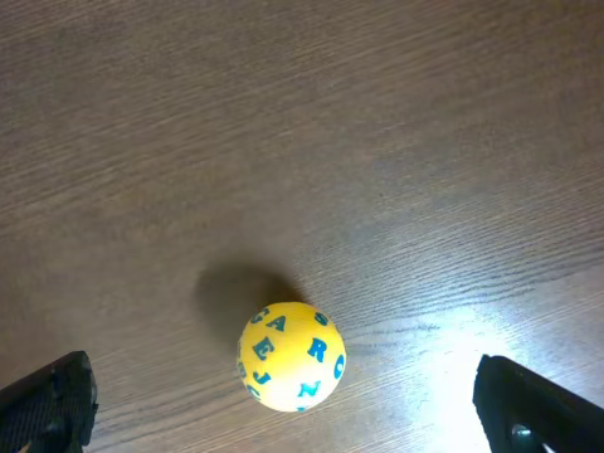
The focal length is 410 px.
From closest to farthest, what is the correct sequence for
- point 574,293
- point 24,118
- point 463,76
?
point 24,118 → point 463,76 → point 574,293

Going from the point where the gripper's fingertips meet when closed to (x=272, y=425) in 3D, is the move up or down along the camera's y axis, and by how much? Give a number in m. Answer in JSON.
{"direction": "down", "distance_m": 0.112}

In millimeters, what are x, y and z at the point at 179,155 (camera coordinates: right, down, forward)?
(-79, -46, 260)

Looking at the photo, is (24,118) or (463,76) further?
(463,76)

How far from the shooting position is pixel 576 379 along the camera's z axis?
1.069 ft

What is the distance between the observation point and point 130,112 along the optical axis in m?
0.252

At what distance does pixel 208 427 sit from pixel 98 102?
23.4 centimetres

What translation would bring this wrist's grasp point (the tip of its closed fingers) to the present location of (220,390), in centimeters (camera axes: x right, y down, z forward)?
(-5.5, 8.3, 19.5)

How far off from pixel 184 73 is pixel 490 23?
0.670ft

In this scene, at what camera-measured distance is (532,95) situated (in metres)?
0.285

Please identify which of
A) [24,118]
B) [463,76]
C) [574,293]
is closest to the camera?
[24,118]

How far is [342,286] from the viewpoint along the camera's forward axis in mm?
289

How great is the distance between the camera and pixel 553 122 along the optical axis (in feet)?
0.952

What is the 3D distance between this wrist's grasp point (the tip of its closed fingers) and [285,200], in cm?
18.7

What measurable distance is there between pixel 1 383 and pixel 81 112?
19.0 centimetres

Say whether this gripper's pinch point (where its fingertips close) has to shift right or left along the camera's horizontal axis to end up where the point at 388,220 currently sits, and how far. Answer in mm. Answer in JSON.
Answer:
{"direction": "right", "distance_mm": 63}

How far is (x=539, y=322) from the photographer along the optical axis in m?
0.314

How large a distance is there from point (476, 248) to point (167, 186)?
0.219 meters

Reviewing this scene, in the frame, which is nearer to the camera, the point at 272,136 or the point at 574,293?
the point at 272,136

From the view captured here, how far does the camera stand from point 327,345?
0.235 meters

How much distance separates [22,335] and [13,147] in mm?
123

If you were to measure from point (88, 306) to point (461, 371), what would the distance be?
273 millimetres

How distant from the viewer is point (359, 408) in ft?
1.003

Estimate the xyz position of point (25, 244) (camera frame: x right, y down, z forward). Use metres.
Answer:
(-0.178, 0.012, 0.256)

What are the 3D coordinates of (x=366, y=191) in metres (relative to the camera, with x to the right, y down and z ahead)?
(0.044, -0.024, 0.280)

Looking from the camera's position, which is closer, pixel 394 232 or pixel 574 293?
pixel 394 232

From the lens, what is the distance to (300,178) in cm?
27.3
